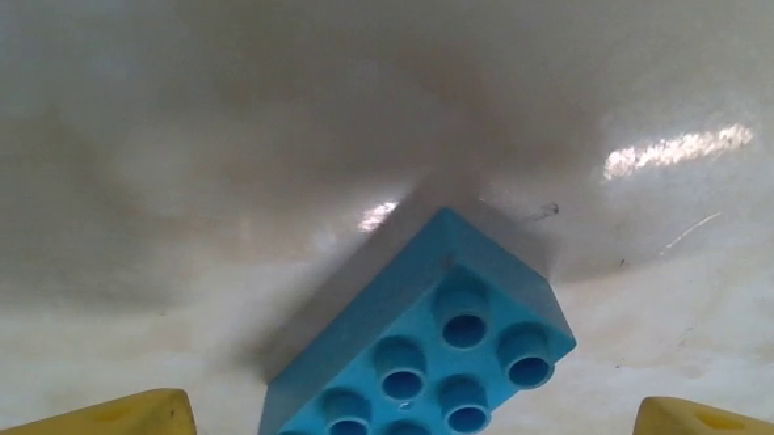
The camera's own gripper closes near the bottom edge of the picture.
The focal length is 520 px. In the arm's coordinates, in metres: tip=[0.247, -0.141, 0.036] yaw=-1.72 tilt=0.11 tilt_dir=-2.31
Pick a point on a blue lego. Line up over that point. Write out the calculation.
Blue lego: pixel (459, 328)
Spot straight below the gripper: (414, 407)
Offset right in the image ≈ 0.008 m
Offset up in the image ≈ 0.017 m
Image right, in the arm's axes = (cos(yaw), sin(yaw)) = (cos(-1.72), sin(-1.72)) = (-0.149, -0.989)
Image up, in the arm's axes = (-sin(yaw), cos(yaw)) = (0.989, -0.149)
Move = offset right × image right + offset up × image up = 0.008 × (-0.149, -0.989) + 0.017 × (0.989, -0.149) = (0.016, -0.010) m
New position = tip + move = (0.247, -0.141) + (0.016, -0.010) = (0.263, -0.151) m
Distance to move = √(0.016² + (-0.010)²) = 0.019 m
Already lined up (within 0.02 m)? 0.019 < 0.02, so yes
